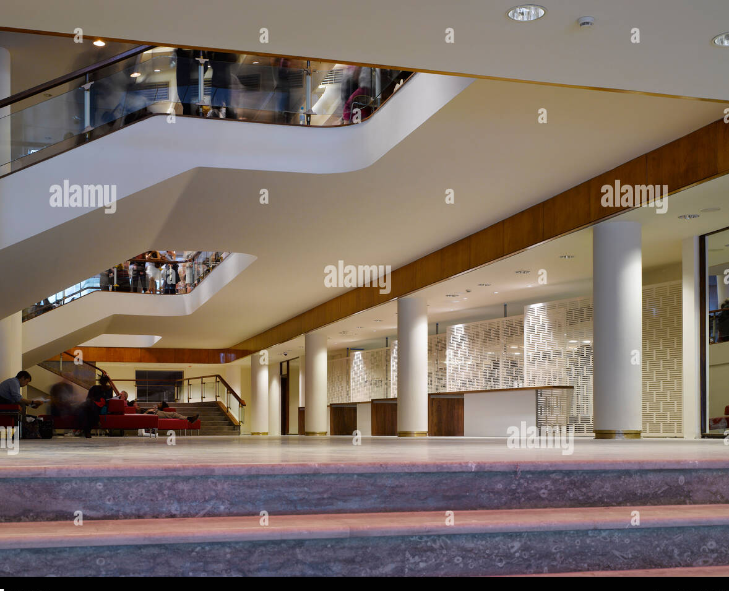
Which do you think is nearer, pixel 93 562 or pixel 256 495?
pixel 93 562

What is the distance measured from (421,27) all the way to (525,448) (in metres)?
3.04

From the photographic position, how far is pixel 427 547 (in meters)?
2.73

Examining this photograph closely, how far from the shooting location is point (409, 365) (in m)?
15.1

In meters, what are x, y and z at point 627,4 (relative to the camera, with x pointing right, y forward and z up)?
(1.75, 5.22, 1.94)

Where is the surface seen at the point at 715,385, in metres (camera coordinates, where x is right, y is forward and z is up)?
(4.66, 10.33, -1.19)

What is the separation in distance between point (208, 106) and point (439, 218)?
3.76 metres

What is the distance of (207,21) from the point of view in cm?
551

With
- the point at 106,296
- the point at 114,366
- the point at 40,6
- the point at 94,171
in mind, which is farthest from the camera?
the point at 114,366

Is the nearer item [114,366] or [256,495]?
[256,495]

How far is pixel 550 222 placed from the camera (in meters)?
10.2

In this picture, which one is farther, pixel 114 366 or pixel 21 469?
pixel 114 366

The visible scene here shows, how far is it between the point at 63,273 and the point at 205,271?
6054mm

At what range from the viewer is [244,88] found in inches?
361

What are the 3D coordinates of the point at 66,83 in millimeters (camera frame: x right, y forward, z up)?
(-3237, 8435, 2305)

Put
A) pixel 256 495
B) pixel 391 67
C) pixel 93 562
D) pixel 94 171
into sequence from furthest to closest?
pixel 94 171 → pixel 391 67 → pixel 256 495 → pixel 93 562

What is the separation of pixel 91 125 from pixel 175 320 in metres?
11.4

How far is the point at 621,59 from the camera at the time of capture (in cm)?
601

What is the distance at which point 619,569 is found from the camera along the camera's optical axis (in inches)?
114

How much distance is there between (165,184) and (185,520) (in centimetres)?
666

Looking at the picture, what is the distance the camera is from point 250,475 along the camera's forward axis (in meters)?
3.04

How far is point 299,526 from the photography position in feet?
8.79

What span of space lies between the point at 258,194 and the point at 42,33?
420 cm
